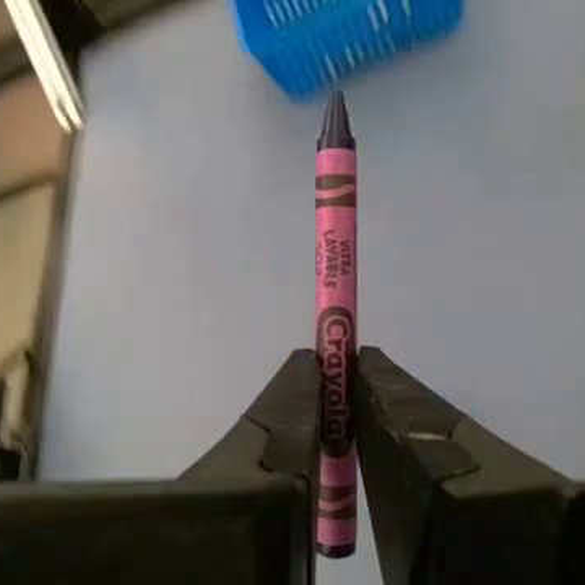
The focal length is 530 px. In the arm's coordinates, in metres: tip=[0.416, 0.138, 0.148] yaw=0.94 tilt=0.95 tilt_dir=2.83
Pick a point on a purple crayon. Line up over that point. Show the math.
Purple crayon: pixel (335, 278)
Where the gripper would land: (453, 494)
Error right in the image ≈ 0.005 m (as if seen from straight overhead; perspective puts the point's pixel left of the landing spot)
Error up in the image ≈ 0.015 m
Image right, in the arm's axes = (cos(yaw), sin(yaw)) = (cos(0.94), sin(0.94)) = (0.590, 0.808)
Image up, in the arm's axes = (-sin(yaw), cos(yaw)) = (-0.808, 0.590)
Move = error right · image right + error up · image up = 0.005 · (0.590, 0.808) + 0.015 · (-0.808, 0.590) = (-0.009, 0.013) m
New position = tip + move = (0.416, 0.138) + (-0.009, 0.013) = (0.407, 0.151) m
Distance to move = √((-0.009)² + 0.013²) = 0.016 m
Lined up before moving (within 0.02 m)? 0.016 < 0.02, so yes
